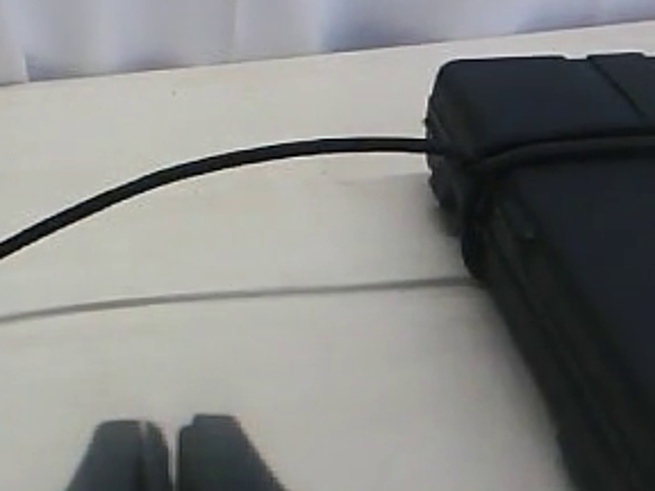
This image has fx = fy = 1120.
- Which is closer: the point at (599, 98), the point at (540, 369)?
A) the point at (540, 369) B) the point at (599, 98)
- A) the point at (540, 369)
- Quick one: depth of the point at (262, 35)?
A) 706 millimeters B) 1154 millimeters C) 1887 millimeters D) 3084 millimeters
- A) 706 millimeters
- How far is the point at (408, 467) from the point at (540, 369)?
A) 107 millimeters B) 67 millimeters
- B) 67 millimeters
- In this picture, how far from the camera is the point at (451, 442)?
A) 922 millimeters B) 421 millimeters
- B) 421 millimeters
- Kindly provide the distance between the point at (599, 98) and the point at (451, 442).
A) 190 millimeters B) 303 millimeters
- A) 190 millimeters
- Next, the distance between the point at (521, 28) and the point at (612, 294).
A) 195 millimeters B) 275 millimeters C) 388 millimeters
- C) 388 millimeters
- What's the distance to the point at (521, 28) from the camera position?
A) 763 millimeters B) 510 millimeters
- A) 763 millimeters
